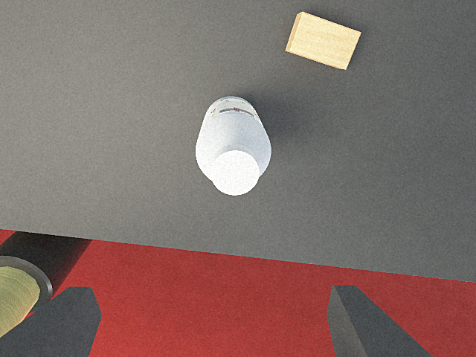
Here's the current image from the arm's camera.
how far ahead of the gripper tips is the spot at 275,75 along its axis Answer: I'd say 23.3 cm.
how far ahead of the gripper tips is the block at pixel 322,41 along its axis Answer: I'd say 21.4 cm.
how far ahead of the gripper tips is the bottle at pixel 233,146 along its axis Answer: I'd say 10.5 cm.
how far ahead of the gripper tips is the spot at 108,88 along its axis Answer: I'd say 22.5 cm.
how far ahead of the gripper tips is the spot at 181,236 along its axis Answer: I'd say 20.8 cm.
